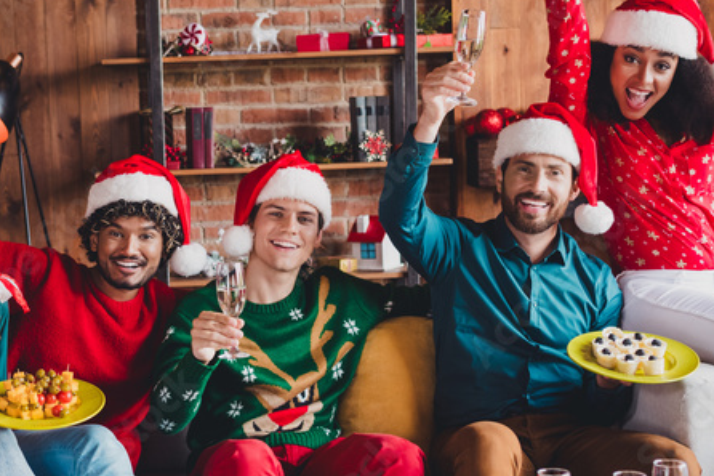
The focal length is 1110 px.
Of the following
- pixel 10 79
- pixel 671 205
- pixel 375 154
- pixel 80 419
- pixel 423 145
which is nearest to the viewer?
pixel 80 419

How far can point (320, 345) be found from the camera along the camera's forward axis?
242 centimetres

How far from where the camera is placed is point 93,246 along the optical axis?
250 centimetres

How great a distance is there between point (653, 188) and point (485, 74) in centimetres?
184

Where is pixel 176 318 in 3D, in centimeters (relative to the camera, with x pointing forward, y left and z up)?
(232, 38, -17)

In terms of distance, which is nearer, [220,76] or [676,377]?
[676,377]

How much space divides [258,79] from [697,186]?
209 cm

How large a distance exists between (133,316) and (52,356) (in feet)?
0.65

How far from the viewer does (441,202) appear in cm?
471

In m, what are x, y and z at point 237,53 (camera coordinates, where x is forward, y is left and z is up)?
(4.37, 0.47, 0.73)

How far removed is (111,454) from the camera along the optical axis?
206 cm

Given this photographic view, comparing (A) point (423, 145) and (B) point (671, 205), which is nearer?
(A) point (423, 145)

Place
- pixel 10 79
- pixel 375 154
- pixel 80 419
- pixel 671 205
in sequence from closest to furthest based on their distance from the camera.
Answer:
pixel 80 419, pixel 671 205, pixel 10 79, pixel 375 154

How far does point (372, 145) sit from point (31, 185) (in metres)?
1.38

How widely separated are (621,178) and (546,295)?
1.73ft

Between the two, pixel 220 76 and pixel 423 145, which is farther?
pixel 220 76

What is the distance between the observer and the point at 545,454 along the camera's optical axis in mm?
2430

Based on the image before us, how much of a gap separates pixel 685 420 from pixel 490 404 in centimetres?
39

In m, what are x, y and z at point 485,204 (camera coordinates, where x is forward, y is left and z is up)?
(4.69, -0.51, 0.14)

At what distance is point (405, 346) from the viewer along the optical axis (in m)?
2.56

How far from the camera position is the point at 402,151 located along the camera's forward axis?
8.02 feet

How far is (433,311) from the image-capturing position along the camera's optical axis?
2.56m

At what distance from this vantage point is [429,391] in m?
2.56
